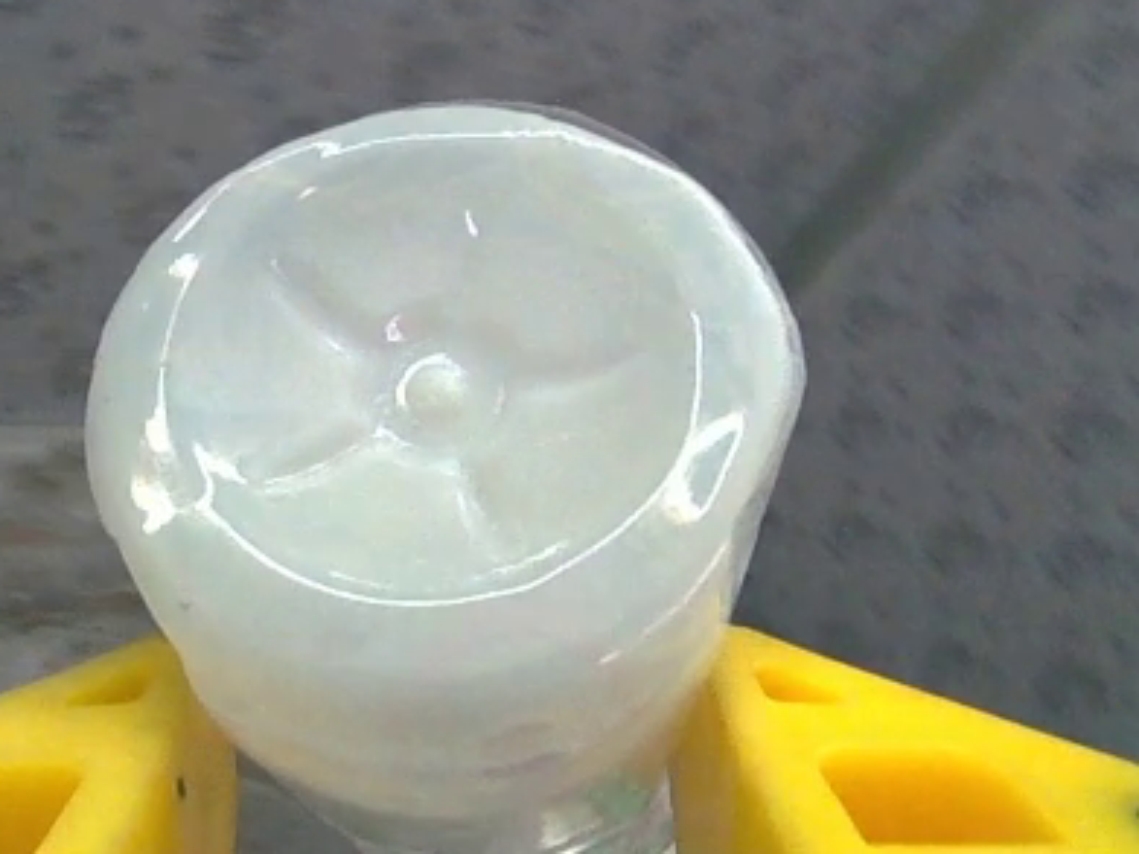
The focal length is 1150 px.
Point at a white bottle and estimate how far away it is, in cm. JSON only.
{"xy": [452, 380], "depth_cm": 8.1}
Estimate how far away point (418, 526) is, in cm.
7.5
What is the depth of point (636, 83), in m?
0.746
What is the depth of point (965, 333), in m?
0.850
